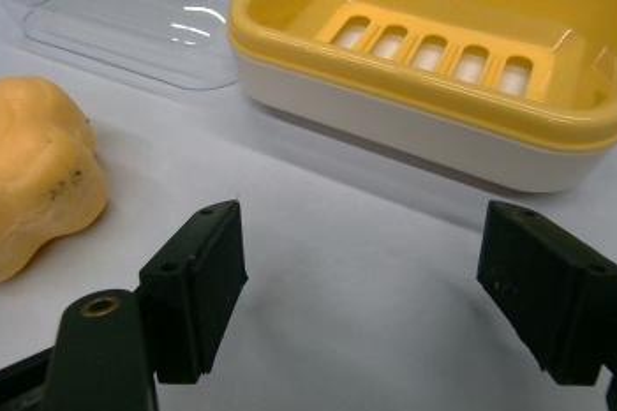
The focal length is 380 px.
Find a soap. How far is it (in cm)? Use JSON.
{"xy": [18, 177], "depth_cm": 9.8}
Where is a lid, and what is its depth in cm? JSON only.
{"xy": [131, 34], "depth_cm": 18.4}
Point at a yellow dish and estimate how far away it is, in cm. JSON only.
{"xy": [450, 80], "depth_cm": 10.5}
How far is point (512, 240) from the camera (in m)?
0.082
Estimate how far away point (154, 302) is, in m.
0.065
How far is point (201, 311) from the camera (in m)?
0.068
